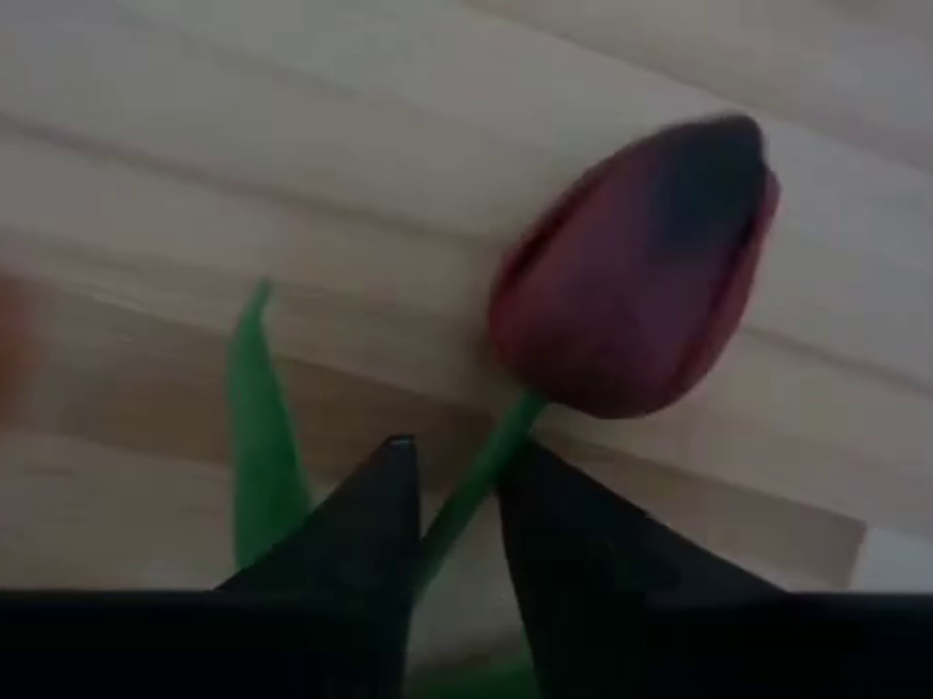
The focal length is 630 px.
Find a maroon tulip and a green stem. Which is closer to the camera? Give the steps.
Maroon tulip: at (622, 284), depth ≈ 7.7 cm
Green stem: at (506, 437), depth ≈ 10.2 cm
Compare the depths: 7.7 < 10.2
Closer: maroon tulip
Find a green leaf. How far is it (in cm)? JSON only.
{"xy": [269, 486], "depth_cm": 10.7}
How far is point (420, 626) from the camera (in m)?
0.108
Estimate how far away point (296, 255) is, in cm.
10.5
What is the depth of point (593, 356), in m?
0.080
